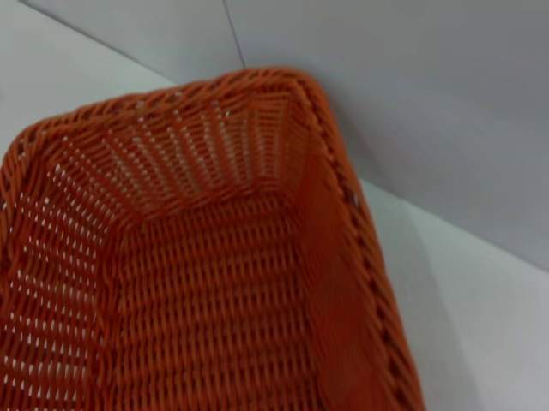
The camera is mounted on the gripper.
Tell me how far into the scene the basket near (207, 283) sits, measured from the camera. Reply in plain English. Answer: 16.5 inches, roughly.
Tell me how far into the scene the spot at pixel (410, 272) sits, measured from the camera. Reply in plain English. Answer: 15.9 inches, roughly.
Tell me how far into the scene the spot at pixel (254, 20) sits, measured from the camera. Reply in plain English. Answer: 14.3 inches, roughly.
Tell me how far into the scene the spot at pixel (290, 241) sits, measured from the camera. Reply in plain English. Answer: 16.7 inches, roughly.
Tell me how far into the scene the spot at pixel (478, 331) sits, measured from the camera. Reply in plain English. Answer: 14.7 inches, roughly.
Tell me how far into the scene the spot at pixel (226, 223) sits, measured from the camera. Reply in plain English. Answer: 17.7 inches, roughly.
What distance is the spot at pixel (306, 15) from the camera at? Reply in plain English. Answer: The spot at pixel (306, 15) sits about 12.8 inches away.
Estimate how far from the lens the spot at pixel (142, 244) is. Reply in plain English. Answer: Depth: 17.8 inches.
